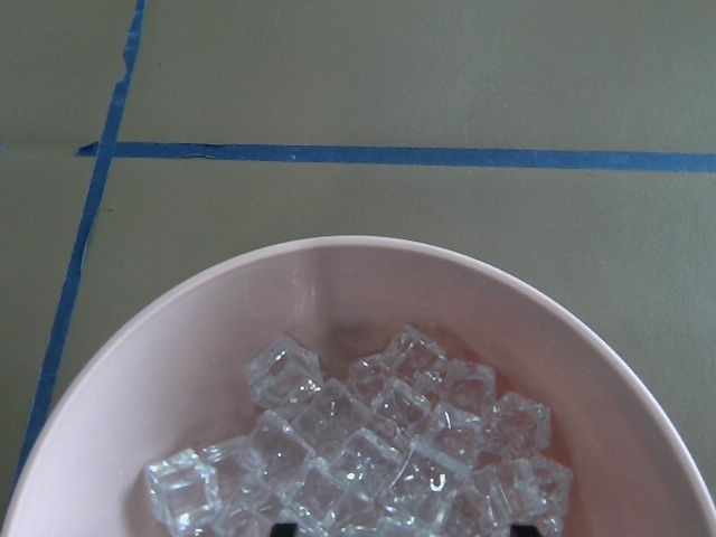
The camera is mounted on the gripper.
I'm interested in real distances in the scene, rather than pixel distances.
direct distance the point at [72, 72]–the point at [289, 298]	240 mm
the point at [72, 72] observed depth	320 mm
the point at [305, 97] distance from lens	292 mm
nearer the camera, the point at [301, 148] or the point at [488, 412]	The point at [488, 412]
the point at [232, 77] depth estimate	303 mm
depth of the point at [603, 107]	267 mm
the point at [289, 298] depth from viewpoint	190 mm
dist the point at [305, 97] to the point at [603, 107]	159 mm
